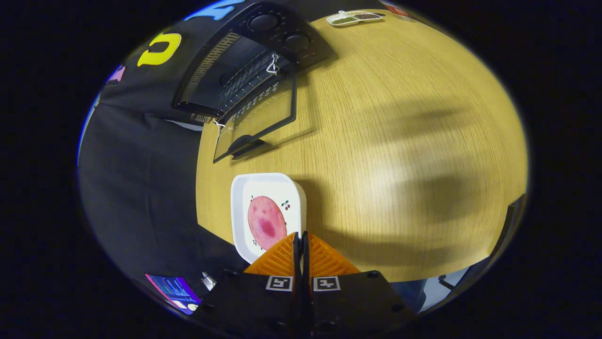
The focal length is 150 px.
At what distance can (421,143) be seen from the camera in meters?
0.112

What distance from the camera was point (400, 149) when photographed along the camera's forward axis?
0.126 metres

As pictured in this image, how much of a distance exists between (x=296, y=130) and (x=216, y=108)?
0.248m

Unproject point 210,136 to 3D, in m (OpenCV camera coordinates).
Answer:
(-0.333, -0.142, 0.445)

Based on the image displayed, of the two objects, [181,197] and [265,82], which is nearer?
[265,82]

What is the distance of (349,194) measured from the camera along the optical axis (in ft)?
0.509

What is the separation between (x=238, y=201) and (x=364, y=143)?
0.206 metres

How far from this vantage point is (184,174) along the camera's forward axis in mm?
605

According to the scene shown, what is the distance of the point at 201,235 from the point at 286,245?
31.94 inches

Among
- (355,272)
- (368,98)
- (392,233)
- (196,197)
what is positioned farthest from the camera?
(196,197)

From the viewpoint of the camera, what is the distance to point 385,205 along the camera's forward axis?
0.429ft

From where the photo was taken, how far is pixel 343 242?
152mm

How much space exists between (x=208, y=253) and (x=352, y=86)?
1.006 meters

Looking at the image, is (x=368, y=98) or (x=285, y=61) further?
(x=285, y=61)

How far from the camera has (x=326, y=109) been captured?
0.591 ft

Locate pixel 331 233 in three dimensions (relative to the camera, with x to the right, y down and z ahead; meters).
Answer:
(0.030, 0.083, 0.162)

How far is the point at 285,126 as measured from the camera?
220 mm

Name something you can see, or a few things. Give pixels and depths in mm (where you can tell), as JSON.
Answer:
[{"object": "lit screen", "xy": [174, 289]}, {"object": "small white tray", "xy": [353, 17]}, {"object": "wooden table", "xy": [400, 141], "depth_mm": 126}, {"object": "white square plate", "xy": [268, 183], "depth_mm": 192}, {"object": "black toaster oven", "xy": [244, 61]}]
